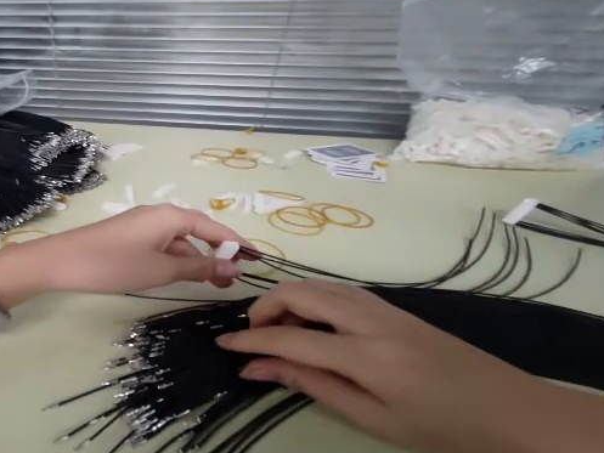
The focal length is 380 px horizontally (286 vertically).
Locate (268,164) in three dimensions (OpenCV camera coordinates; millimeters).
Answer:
(-36, -99, 494)

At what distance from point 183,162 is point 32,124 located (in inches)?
7.35

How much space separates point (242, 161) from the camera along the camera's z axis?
0.492 m

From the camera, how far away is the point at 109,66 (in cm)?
56.0

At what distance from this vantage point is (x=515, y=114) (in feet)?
1.858

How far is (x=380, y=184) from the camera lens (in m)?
0.492

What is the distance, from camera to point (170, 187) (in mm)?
372

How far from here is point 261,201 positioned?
37.7 cm

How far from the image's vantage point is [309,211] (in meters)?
0.394

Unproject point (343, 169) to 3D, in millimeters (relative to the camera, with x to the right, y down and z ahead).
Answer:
(46, -90, 517)

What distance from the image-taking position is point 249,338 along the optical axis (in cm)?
20.0

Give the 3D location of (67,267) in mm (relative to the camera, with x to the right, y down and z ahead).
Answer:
(-100, 28, 155)

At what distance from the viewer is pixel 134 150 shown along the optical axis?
0.456 m
